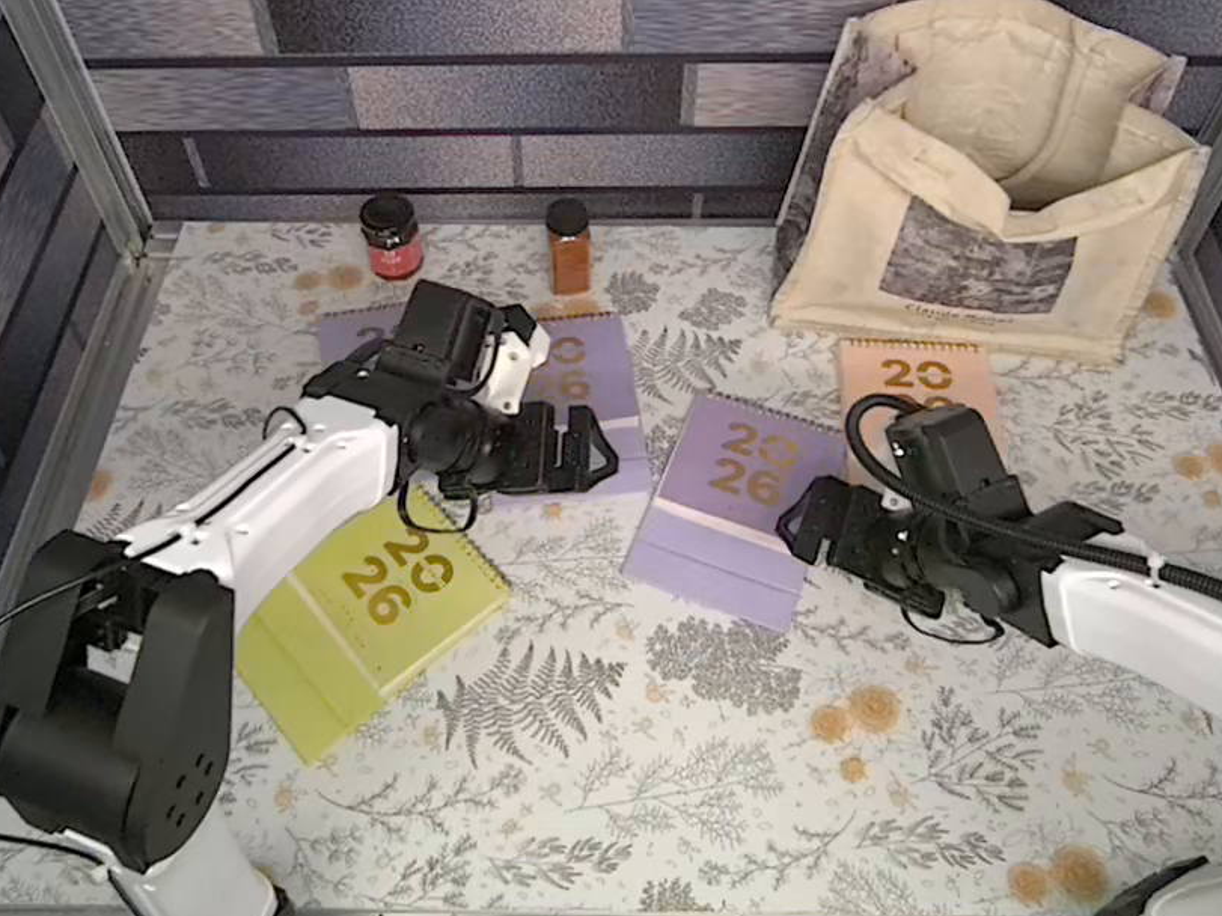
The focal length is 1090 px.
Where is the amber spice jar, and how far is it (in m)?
(567, 217), 1.107 m
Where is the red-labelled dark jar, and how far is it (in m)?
(392, 237), 1.130 m
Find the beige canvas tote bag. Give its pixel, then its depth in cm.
(1013, 170), 112.2 cm
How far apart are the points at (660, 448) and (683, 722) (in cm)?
26.3
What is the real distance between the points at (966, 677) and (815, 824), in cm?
18.3
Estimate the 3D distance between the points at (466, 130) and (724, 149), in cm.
28.3
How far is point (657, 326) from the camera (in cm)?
114.5
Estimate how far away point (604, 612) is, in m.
0.945
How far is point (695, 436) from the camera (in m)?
1.044
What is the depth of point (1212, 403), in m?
1.084
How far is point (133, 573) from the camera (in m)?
0.496
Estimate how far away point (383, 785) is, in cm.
85.2
